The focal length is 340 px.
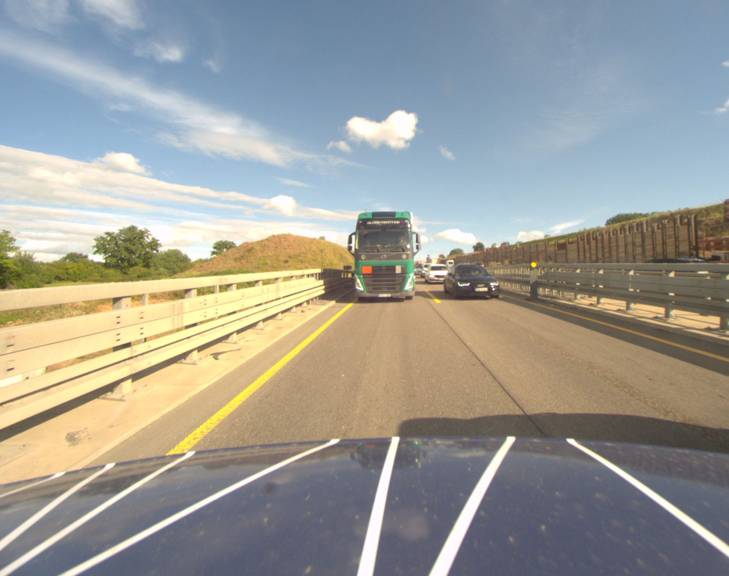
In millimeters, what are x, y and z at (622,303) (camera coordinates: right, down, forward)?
(6959, 436, 8567)

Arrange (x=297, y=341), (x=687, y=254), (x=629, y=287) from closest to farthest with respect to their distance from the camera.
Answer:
(x=297, y=341)
(x=629, y=287)
(x=687, y=254)

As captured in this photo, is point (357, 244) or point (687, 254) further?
point (687, 254)

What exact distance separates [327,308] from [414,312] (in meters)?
3.28

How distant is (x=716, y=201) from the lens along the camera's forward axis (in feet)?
192

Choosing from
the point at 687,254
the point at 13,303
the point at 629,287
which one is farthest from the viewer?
the point at 13,303

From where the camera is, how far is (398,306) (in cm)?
1301

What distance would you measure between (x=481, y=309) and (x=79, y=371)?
10216 mm

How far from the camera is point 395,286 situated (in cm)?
1316

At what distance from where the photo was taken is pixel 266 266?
270 ft

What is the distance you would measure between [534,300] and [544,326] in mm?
4692

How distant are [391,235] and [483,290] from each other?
451 centimetres

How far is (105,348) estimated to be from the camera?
12.6ft

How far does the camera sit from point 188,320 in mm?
5204

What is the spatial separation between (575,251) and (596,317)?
1464 inches

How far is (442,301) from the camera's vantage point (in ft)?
46.0

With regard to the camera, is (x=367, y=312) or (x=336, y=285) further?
(x=336, y=285)

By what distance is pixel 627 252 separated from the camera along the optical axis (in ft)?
100

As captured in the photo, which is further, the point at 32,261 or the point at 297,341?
the point at 32,261

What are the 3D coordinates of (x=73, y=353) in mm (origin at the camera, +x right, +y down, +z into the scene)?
(-2665, 598, 3492)

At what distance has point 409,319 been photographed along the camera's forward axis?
10.1 metres

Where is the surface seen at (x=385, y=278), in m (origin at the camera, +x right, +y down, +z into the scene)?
(0.91, -0.40, 13.35)

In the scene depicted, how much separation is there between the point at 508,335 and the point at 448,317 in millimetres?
2634
